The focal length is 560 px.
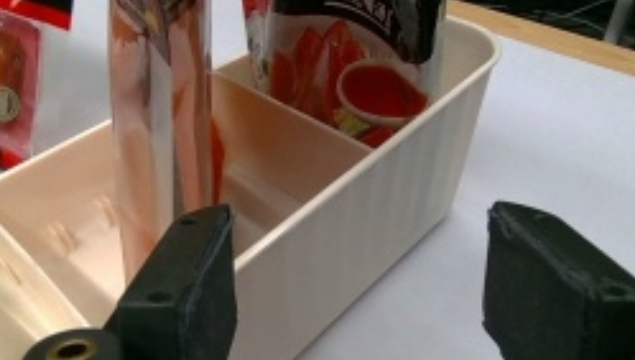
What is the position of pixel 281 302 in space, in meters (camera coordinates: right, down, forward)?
(-0.012, 0.040, 0.179)

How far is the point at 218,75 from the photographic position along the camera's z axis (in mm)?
284

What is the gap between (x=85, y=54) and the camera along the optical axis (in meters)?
0.425

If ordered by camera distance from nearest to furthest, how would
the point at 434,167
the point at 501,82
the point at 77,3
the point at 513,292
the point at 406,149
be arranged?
1. the point at 513,292
2. the point at 406,149
3. the point at 434,167
4. the point at 501,82
5. the point at 77,3

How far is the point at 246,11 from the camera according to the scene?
0.289 metres

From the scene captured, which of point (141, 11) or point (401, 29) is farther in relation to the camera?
point (401, 29)

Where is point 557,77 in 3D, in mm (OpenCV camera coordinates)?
(164, -70, 382)

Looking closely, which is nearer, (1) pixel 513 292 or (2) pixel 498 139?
(1) pixel 513 292

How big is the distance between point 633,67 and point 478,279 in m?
0.270

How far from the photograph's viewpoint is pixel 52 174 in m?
0.251

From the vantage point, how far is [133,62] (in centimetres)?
10.6

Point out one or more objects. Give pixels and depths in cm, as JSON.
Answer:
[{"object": "bin wall", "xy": [337, 208], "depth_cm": 17.5}]

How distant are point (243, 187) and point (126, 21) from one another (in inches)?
7.78

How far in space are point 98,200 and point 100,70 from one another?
17.4cm

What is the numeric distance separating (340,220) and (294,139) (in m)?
0.088

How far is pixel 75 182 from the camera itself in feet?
0.853

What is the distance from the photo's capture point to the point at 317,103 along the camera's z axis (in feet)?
0.823

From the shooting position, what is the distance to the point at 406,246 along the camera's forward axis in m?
0.252
